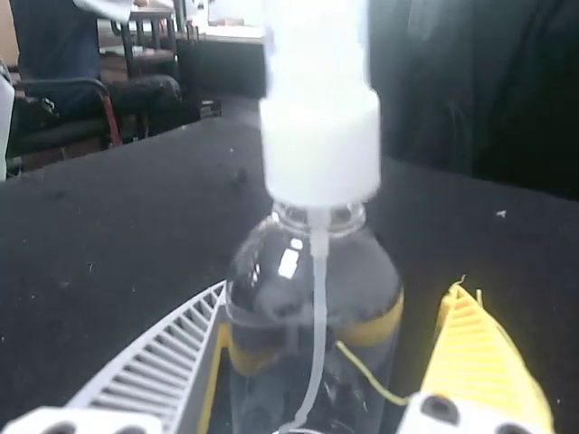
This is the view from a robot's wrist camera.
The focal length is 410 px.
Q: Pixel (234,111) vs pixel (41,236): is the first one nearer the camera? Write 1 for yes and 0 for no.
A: 0
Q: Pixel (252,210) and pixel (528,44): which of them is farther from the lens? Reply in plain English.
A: Probably pixel (528,44).
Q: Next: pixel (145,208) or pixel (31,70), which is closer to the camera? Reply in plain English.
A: Pixel (145,208) is closer to the camera.
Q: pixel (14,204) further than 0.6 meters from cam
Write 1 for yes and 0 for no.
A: 0
